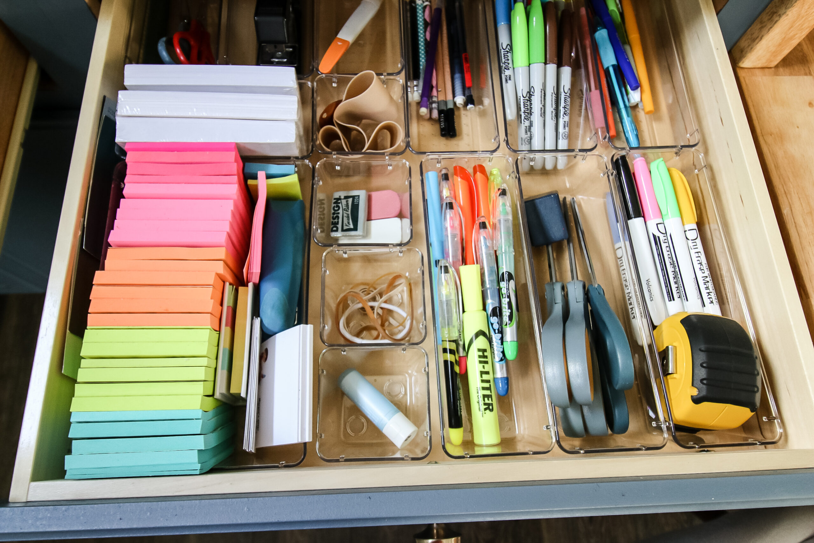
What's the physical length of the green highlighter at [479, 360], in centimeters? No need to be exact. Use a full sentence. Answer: At full length, the green highlighter at [479, 360] measures close to 12 cm.
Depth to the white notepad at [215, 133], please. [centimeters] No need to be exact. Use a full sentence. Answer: The range from the camera to the white notepad at [215, 133] is 40 cm.
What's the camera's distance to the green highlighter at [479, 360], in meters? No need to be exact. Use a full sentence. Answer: Measured from the camera, the green highlighter at [479, 360] is 0.38 m away.
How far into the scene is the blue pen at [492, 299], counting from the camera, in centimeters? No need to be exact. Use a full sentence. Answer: In camera coordinates, the blue pen at [492, 299] has a depth of 40 cm.
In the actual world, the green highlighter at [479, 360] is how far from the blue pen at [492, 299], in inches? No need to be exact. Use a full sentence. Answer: The blue pen at [492, 299] lies at a distance from the green highlighter at [479, 360] of about 2 in.
